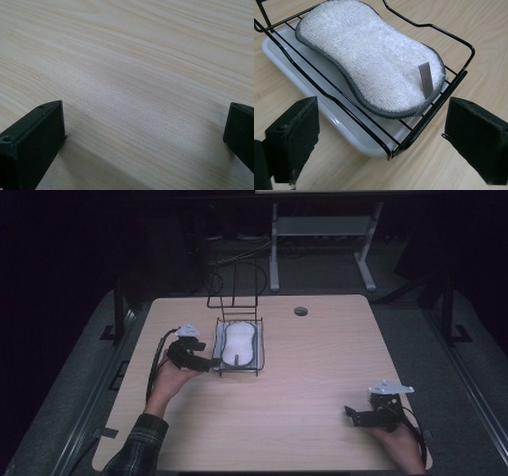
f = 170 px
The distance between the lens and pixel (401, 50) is 0.174 metres.
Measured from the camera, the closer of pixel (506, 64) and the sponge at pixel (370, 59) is the sponge at pixel (370, 59).
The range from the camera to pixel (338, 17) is 0.186 metres.
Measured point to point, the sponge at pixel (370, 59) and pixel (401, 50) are 0.034 metres apart.
